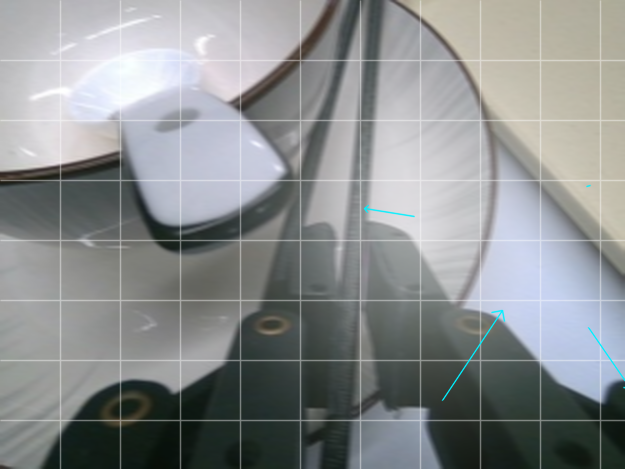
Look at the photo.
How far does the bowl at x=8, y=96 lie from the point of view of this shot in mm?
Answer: 118
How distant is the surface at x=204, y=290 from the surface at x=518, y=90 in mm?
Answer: 140
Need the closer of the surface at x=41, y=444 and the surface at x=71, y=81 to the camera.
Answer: surface at x=41, y=444
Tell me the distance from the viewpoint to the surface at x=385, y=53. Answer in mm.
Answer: 154
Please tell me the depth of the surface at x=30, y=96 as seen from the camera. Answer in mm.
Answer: 122
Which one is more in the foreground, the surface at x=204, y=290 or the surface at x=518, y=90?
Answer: surface at x=204, y=290
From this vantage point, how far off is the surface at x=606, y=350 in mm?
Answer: 123
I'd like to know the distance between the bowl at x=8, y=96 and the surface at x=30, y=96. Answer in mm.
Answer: 6
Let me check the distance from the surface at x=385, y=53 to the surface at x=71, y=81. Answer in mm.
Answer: 107
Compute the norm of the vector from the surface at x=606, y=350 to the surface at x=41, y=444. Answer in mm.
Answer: 151
